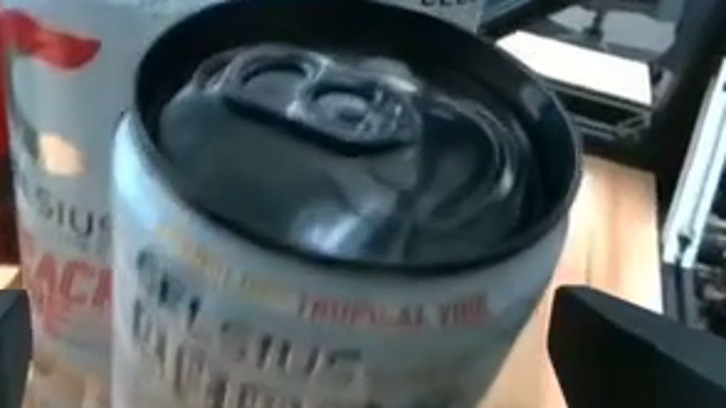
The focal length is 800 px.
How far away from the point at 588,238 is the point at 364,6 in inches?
19.74

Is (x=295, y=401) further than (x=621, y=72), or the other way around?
(x=621, y=72)

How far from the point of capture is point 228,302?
8.8 cm

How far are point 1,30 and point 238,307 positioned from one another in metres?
0.081

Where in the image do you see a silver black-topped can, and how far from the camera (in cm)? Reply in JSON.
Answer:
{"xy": [332, 280], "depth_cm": 8.5}

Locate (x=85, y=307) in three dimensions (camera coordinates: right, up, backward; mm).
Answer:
(-60, -23, -166)

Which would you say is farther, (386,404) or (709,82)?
(709,82)

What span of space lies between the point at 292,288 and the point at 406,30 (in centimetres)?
5.2

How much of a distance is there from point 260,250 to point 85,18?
0.060 m

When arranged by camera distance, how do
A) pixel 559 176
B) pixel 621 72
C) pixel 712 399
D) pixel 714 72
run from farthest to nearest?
pixel 621 72
pixel 714 72
pixel 559 176
pixel 712 399

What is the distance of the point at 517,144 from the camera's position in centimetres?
11.2

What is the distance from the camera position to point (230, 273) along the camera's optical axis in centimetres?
8.6

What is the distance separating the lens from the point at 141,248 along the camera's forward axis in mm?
92

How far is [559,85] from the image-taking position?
2.338 ft

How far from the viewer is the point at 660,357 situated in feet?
0.298

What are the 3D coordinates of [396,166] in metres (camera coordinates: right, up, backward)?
(0.004, 0.005, -0.101)

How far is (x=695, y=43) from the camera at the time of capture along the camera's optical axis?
623 mm

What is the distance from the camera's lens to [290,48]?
116 millimetres
